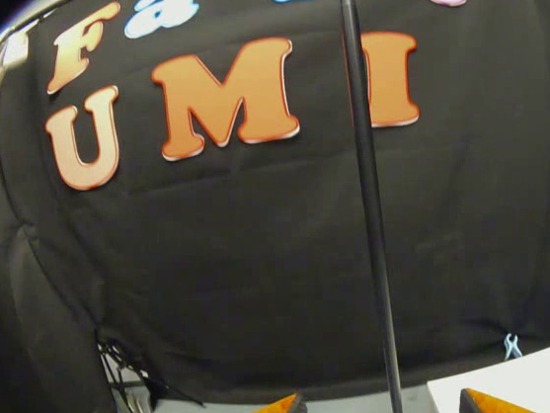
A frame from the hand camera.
[request] distance camera point column 216, row 289
Answer in inches. No need to be exact.
[reply] 38
[request] Give me the depth of point column 352, row 163. Answer in inches. No need to be exact.
[reply] 33
[request] Quick one: depth of point column 401, row 313? Answer in inches. No need to be exact.
[reply] 37
